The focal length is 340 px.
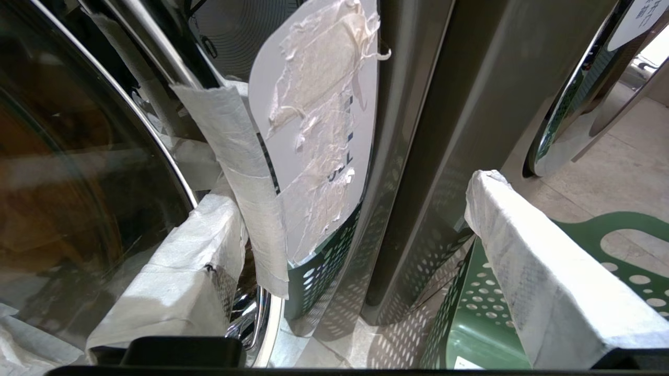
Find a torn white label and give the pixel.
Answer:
(319, 105)

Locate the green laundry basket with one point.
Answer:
(486, 335)

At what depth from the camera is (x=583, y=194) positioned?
0.85 meters

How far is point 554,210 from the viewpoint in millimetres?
816

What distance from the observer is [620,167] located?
919 millimetres
